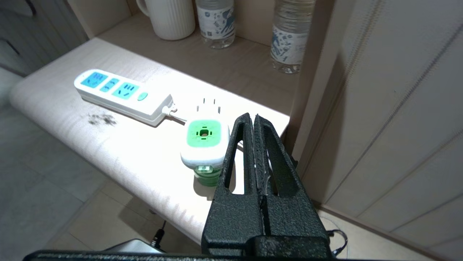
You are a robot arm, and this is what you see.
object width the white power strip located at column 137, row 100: 5.9 centimeters
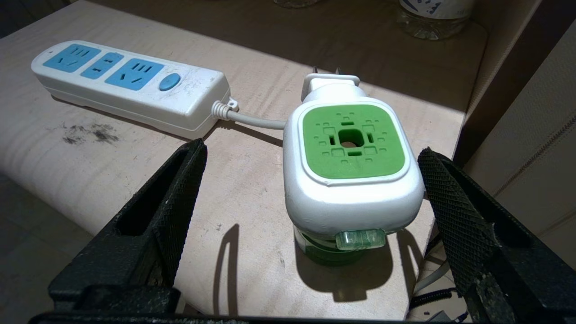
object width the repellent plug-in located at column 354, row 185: 4.8 centimeters
